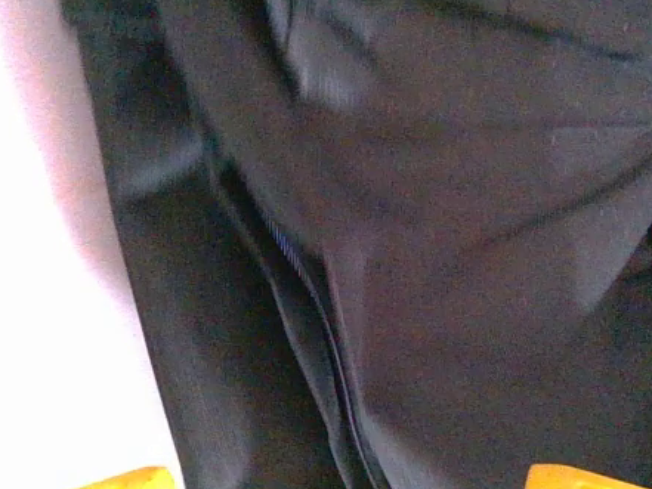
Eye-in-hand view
Along the viewing direction, how far away is point <565, 28>?
Answer: 262 millimetres
closer one? point <547, 18> / point <59, 322>
Answer: Point <59, 322>
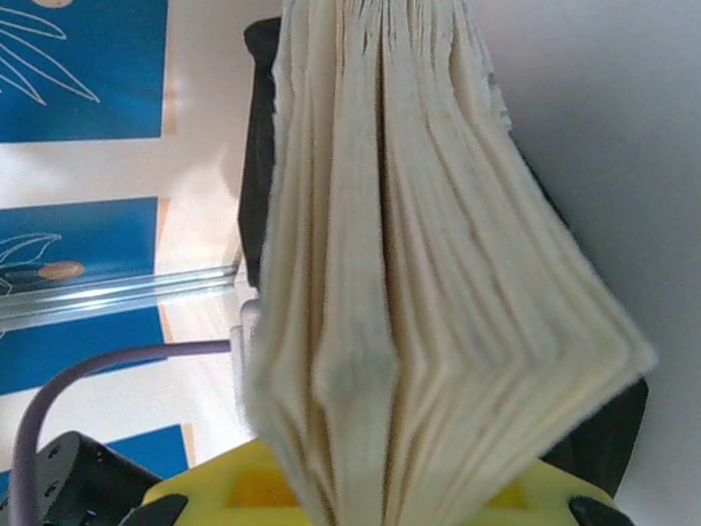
Along the viewing direction, how far away is point <210, 72>?
Answer: 529 millimetres
closer one? point <103, 240> / point <0, 203>
Answer: Point <0, 203>
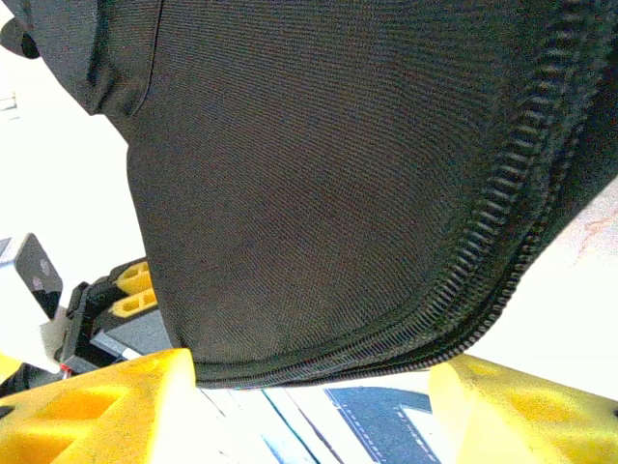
Along the viewing direction, how far away is point <73, 275>?
Answer: 673 millimetres
closer one? point <594, 299> / point <524, 420>
Answer: Point <524, 420>
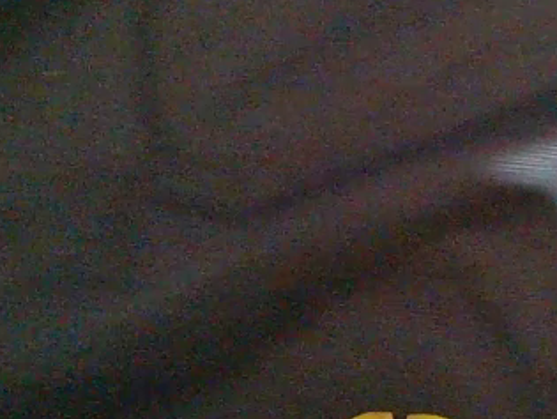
Along the viewing direction, how far away is point <377, 297>?
Answer: 117 millimetres
